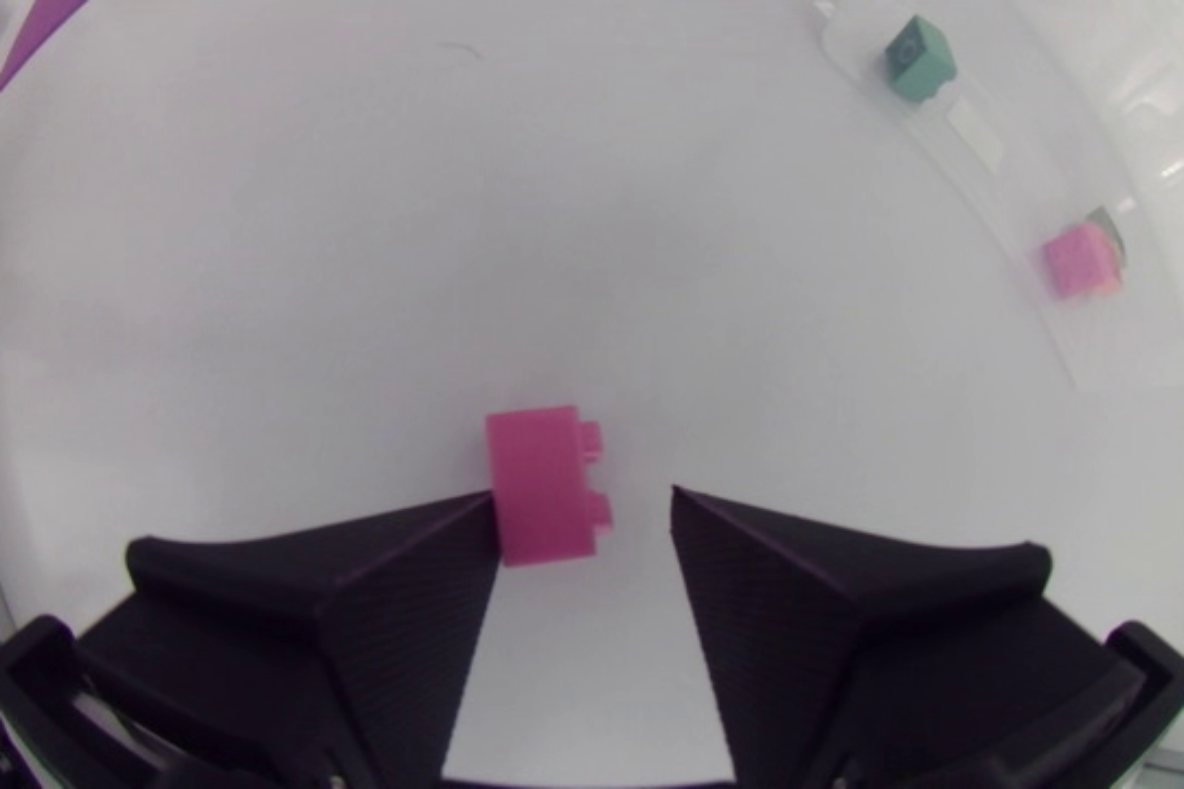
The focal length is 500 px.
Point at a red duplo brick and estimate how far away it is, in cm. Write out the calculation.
Position in the image: (544, 487)
Edges: (540, 409), (558, 559)
Size in the image = √((558 - 540)² + (559 - 409)²) = 151 px
Real size ≈ 3.6 cm
Depth = focal length · real size / size in the image = 500 · 3.6 / 151 = 11.9 cm
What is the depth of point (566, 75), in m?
0.153
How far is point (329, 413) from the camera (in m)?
0.122
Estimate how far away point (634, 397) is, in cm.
13.5
